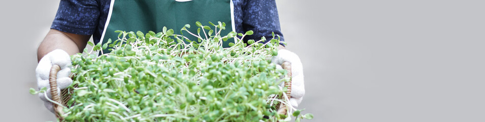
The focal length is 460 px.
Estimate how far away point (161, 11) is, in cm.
126.9
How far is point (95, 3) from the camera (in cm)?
129.3
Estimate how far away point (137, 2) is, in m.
1.282
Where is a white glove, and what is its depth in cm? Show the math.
Location: (61, 74)
Edges: (45, 107), (60, 49)
Size in the image = √((60 - 45)² + (107 - 49)²) = 60 px
Real size ≈ 11.5 cm
Distance = focal length · real size / size in the image = 460 · 11.5 / 60 = 88.2 cm
